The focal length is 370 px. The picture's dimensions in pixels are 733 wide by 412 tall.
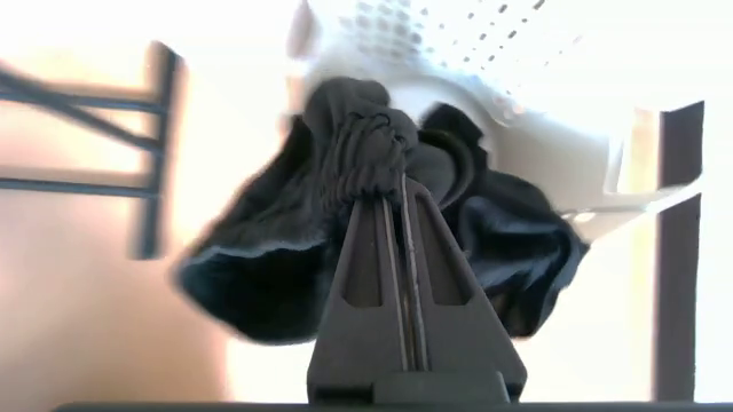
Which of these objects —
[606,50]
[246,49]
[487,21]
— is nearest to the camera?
[606,50]

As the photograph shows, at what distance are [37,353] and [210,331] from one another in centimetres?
31.0

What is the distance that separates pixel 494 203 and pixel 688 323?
1.882 feet

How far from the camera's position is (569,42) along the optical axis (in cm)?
49.6

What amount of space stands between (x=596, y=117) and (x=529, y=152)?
12.9cm

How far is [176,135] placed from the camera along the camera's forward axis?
72.7 cm

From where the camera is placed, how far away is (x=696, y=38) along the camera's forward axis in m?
0.499

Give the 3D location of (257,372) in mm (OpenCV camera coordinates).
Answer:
(-198, 312, 696)

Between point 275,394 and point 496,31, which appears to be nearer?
point 496,31

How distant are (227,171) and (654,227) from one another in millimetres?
883

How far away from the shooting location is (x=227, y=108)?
738mm

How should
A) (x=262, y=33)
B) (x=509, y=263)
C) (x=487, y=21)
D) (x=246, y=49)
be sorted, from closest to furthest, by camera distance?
(x=509, y=263)
(x=487, y=21)
(x=262, y=33)
(x=246, y=49)

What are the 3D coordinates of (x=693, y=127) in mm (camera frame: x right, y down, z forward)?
(639, -151, 713)

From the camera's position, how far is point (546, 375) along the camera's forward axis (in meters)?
0.730

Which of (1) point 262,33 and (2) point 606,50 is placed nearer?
(2) point 606,50

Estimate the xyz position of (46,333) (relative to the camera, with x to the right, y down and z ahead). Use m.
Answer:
(-0.581, 0.235, 0.680)

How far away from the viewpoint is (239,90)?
29.25 inches

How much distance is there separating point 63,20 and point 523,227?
2.527 ft

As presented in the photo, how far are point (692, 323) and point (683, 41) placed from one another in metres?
0.500

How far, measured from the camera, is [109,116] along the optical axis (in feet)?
2.361

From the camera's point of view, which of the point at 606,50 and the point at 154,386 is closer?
the point at 606,50

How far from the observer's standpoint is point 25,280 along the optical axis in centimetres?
68.6

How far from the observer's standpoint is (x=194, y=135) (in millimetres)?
729
